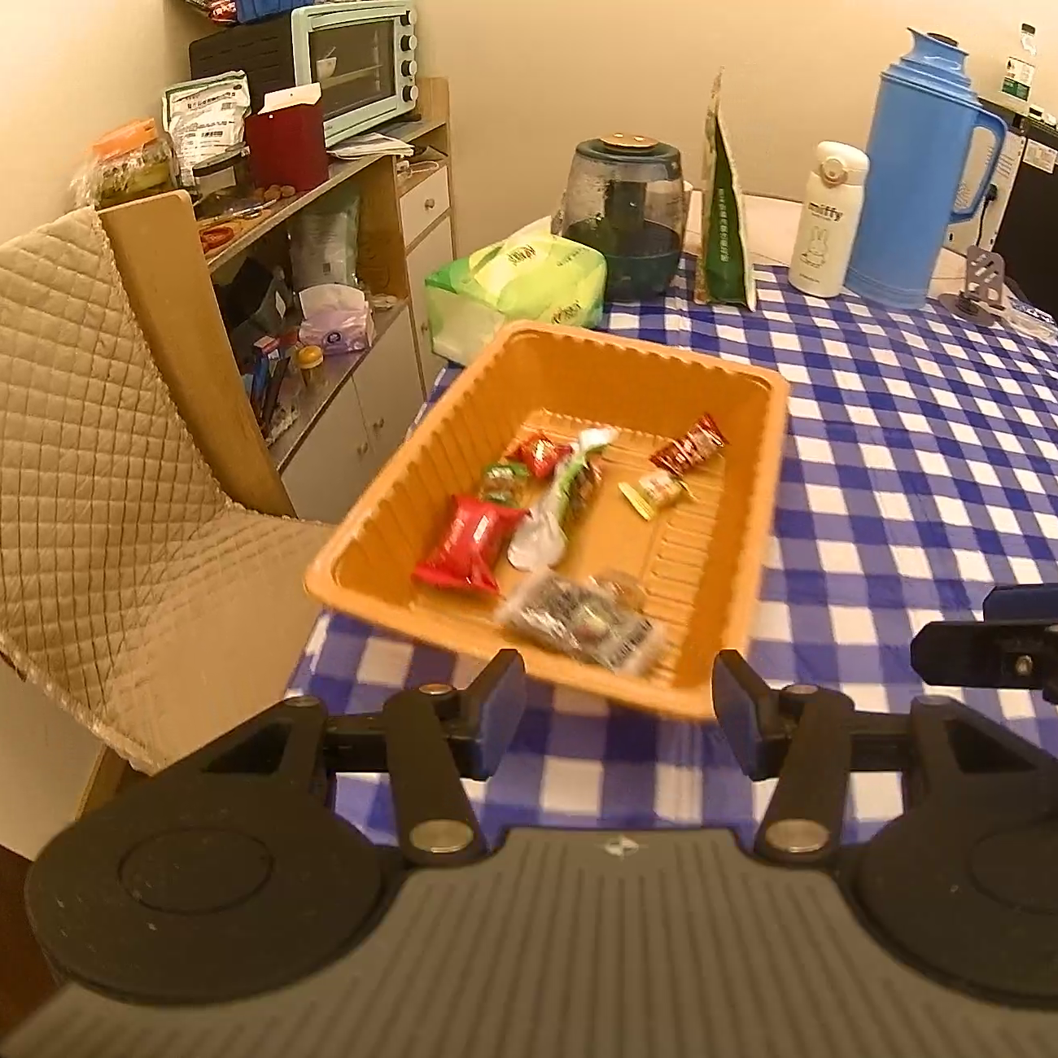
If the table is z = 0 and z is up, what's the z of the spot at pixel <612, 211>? Its height is 99 millimeters.
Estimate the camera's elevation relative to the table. The camera is at 294 millimeters.
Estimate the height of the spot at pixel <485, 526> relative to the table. Its height is 30 millimeters.
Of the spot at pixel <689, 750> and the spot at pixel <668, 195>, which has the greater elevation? The spot at pixel <668, 195> is higher.
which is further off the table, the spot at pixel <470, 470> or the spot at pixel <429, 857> The spot at pixel <429, 857> is higher.
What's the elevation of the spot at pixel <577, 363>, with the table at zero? It's 43 millimeters up.
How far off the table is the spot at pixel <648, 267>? It's 42 millimeters up.
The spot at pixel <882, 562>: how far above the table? It's 0 millimeters up.
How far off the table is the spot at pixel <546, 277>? It's 70 millimeters up.
